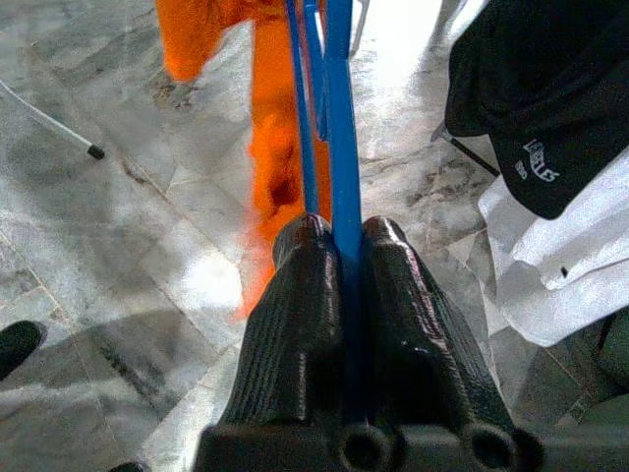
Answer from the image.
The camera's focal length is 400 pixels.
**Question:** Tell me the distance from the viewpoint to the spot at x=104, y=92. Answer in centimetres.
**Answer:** approx. 99.1 centimetres

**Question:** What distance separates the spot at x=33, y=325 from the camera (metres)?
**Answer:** approx. 0.730 metres

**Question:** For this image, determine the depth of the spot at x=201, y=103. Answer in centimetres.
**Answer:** approx. 103.7 centimetres

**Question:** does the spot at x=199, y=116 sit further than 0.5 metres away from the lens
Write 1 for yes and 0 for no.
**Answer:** 1

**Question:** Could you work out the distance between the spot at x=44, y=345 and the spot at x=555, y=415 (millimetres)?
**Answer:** approx. 1044 millimetres

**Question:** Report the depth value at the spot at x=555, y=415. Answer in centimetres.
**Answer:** approx. 86.5 centimetres

